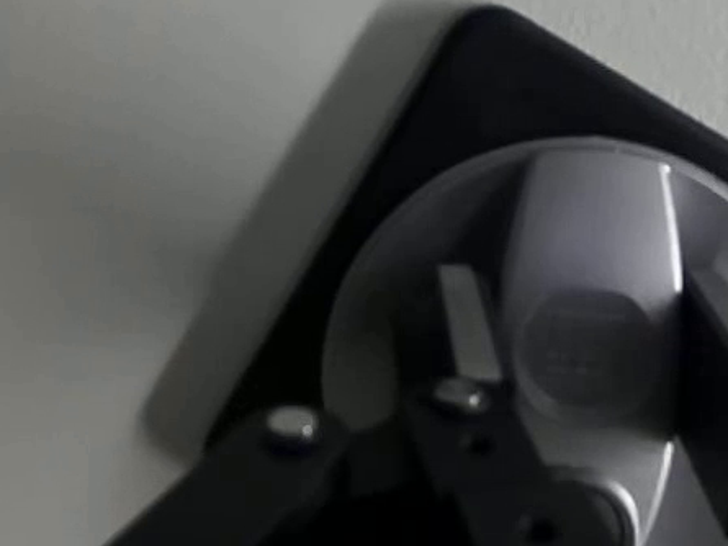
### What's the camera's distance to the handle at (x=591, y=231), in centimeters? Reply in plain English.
The camera is separated from the handle at (x=591, y=231) by 16 centimeters.

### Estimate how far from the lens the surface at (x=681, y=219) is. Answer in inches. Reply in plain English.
Looking through the camera, the surface at (x=681, y=219) is about 7 inches away.

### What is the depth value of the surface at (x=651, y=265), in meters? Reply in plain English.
The surface at (x=651, y=265) has a depth from the camera of 0.16 meters.

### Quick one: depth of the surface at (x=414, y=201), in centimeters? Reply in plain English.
The surface at (x=414, y=201) sits 17 centimeters from the camera.

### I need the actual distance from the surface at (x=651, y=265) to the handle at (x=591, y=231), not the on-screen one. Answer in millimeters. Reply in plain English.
The distance from the surface at (x=651, y=265) to the handle at (x=591, y=231) is 10 millimeters.

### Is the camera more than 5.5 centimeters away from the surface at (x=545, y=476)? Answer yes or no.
Yes.

